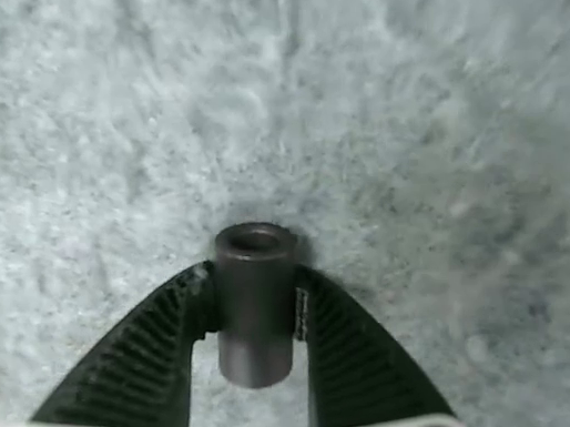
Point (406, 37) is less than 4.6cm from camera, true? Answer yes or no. no
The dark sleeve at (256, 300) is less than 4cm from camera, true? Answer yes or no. no
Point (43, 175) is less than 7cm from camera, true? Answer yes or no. no
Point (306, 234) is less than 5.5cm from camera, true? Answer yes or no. no
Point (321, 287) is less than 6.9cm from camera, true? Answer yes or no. no
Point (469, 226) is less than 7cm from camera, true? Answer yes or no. no
